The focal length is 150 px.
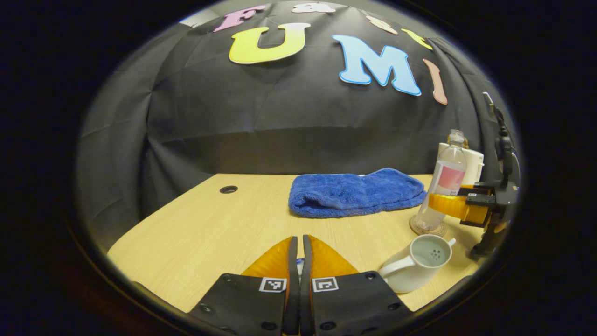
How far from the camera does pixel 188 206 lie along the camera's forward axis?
0.987 feet

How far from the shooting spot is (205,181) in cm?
48.7

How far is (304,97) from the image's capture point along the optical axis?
457 mm

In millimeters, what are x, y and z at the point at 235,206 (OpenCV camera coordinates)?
(-152, 96, 330)

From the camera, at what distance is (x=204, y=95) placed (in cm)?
43.1

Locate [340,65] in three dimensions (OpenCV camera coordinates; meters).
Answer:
(0.155, -0.450, 0.407)

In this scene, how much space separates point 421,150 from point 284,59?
27.98 inches

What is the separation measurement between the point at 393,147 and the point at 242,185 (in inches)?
23.05

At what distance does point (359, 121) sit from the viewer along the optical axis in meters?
0.48

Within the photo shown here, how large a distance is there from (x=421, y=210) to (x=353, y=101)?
1.466 ft

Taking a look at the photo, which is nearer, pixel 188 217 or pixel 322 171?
pixel 188 217

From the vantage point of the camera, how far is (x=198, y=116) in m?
0.46

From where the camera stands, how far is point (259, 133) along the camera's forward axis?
49.8 cm

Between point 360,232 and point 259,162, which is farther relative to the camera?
point 259,162

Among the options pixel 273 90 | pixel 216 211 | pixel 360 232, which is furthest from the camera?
pixel 273 90

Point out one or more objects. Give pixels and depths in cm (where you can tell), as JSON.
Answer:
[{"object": "bottle", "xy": [445, 179]}, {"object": "white teapot", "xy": [415, 266]}, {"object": "folded blue towel", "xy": [354, 193], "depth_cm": 32.7}, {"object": "wooden table", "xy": [210, 224], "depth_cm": 24.7}]

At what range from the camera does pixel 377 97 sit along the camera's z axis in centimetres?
44.1

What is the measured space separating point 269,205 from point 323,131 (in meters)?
0.33
